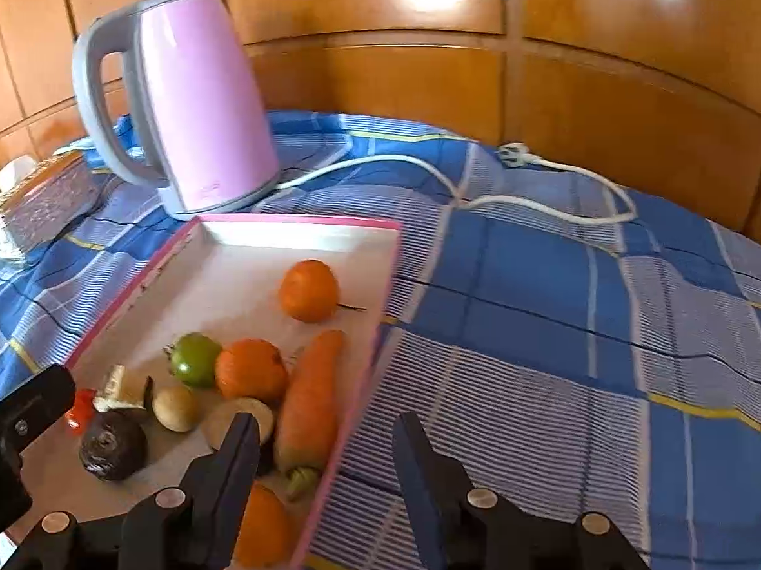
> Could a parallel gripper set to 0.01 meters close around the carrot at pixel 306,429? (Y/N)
N
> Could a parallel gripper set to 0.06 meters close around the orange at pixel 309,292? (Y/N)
Y
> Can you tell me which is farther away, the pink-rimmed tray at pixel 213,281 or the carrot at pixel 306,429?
The pink-rimmed tray
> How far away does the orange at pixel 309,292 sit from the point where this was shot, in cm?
About 24.5 centimeters
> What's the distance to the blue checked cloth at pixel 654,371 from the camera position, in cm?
About 20.1 centimeters
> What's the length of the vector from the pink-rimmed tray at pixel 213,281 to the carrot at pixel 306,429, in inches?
About 7.0 inches
